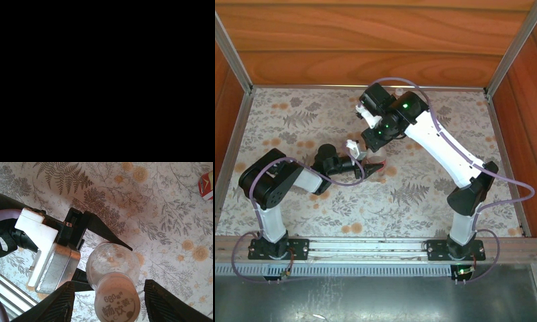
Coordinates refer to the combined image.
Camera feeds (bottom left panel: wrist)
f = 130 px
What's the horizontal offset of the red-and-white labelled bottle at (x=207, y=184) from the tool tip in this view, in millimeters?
228 mm right
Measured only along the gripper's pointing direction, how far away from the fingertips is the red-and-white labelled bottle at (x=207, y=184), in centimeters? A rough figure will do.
25 cm
